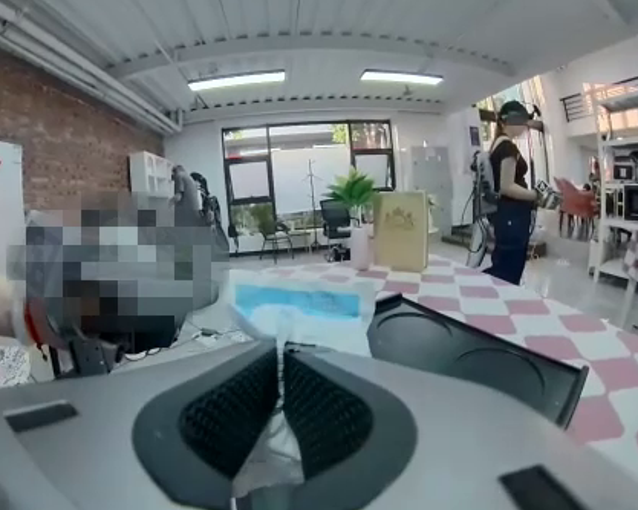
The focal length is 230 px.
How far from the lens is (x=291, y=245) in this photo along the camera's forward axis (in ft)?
13.70

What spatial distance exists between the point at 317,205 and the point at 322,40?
9.066ft

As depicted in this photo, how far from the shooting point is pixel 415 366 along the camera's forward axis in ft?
0.69

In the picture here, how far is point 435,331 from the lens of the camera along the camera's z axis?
25.7 cm

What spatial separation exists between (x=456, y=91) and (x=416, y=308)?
5.07 m

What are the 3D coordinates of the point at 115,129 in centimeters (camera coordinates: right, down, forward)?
(-272.9, -166.2, 208.7)

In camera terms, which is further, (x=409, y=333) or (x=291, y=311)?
(x=409, y=333)

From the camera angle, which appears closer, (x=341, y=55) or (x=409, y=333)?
(x=409, y=333)

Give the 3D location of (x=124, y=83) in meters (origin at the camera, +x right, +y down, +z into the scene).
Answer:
(-2.490, -2.220, 1.840)

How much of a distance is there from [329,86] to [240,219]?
115.74 inches

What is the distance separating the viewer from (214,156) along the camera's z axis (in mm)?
3780

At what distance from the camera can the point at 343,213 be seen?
378.7 cm

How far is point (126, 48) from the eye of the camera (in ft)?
4.44

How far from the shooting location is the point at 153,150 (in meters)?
3.13

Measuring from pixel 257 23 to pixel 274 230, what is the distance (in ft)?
10.53

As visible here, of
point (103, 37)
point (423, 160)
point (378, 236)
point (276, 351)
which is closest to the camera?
point (276, 351)

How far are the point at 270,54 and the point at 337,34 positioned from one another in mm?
842

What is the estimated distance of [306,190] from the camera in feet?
13.88

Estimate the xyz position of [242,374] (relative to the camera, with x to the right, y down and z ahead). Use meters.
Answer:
(-0.027, 0.046, 0.081)

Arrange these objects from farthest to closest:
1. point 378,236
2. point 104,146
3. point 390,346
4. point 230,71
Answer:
point 230,71 > point 104,146 > point 378,236 > point 390,346

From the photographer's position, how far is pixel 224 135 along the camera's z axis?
374.5 cm

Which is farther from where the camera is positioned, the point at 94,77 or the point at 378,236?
the point at 94,77

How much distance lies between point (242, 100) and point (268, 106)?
19.62 inches
